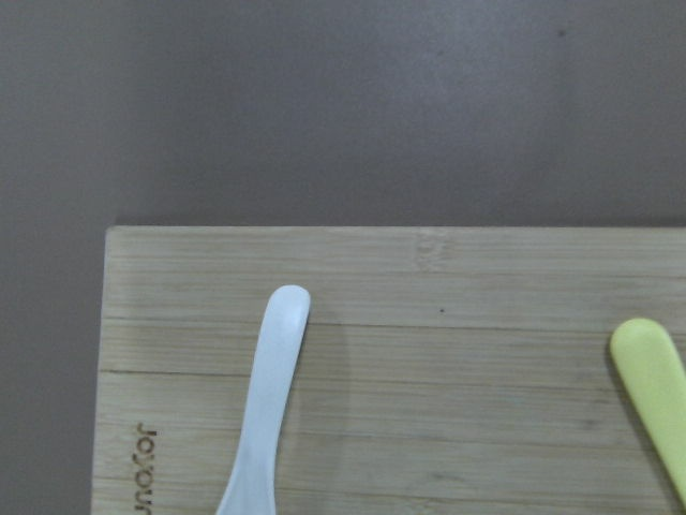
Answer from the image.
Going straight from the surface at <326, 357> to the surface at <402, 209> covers 0.074 m.
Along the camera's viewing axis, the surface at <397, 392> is 0.202 m out.
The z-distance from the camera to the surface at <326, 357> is 0.206 m.
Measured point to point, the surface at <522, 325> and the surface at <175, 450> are 0.153 m apart.
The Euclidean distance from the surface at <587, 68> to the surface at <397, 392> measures 0.166 m.
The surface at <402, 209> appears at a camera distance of 0.224 m.
